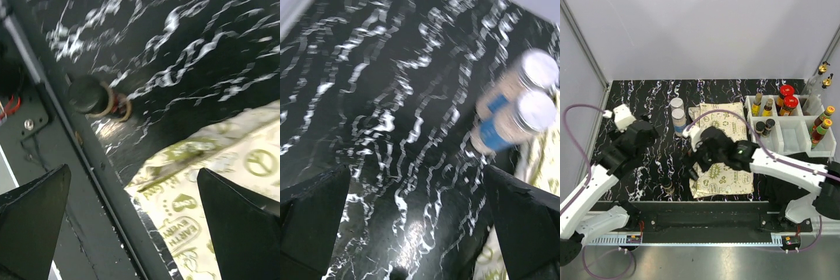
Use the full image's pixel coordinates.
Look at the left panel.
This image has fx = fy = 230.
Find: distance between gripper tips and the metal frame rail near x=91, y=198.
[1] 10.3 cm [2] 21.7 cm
[2]
